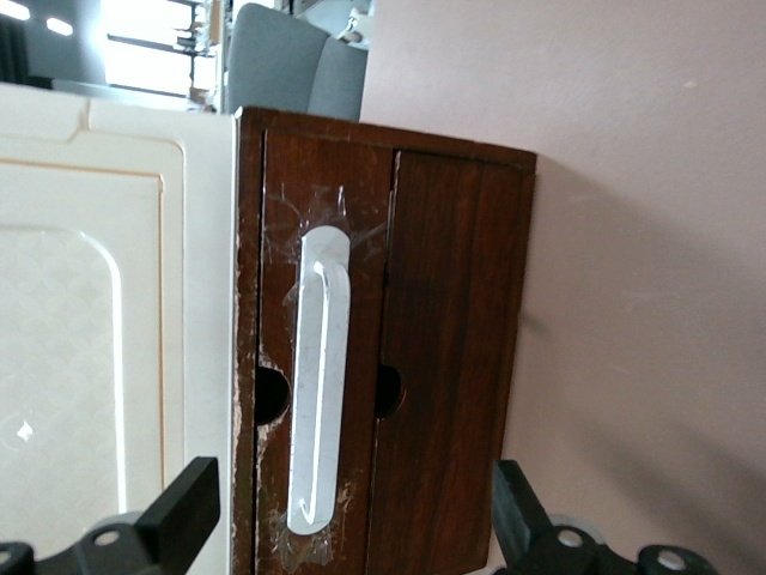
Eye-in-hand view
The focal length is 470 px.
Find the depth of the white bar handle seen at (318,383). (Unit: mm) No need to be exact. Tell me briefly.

It's 272 mm away.

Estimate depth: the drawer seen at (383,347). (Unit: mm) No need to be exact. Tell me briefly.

It's 318 mm away.

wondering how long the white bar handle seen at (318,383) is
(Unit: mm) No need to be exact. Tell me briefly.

I'd put the white bar handle seen at (318,383) at 209 mm.

